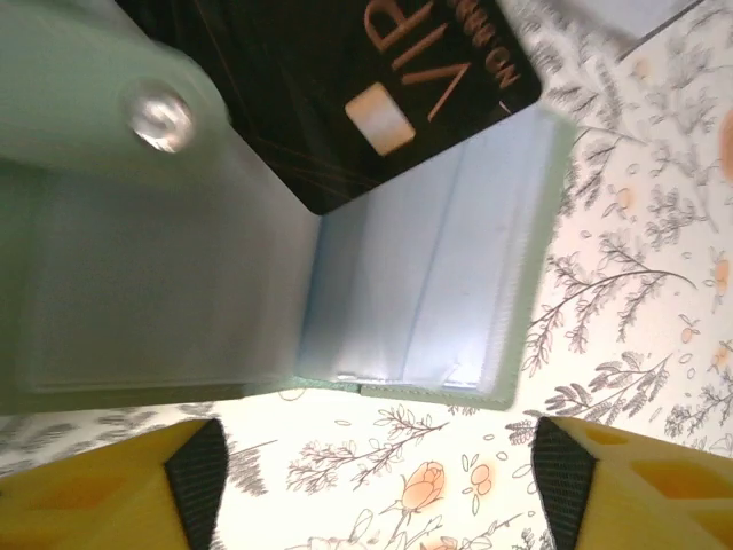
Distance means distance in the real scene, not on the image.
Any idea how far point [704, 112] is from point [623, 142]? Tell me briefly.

Straight line: 63 millimeters.

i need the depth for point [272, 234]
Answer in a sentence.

I'd say 124 millimeters.

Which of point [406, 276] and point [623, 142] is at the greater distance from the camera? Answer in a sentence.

Point [623, 142] is further.

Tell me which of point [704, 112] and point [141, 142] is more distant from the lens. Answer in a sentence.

Point [704, 112] is farther.

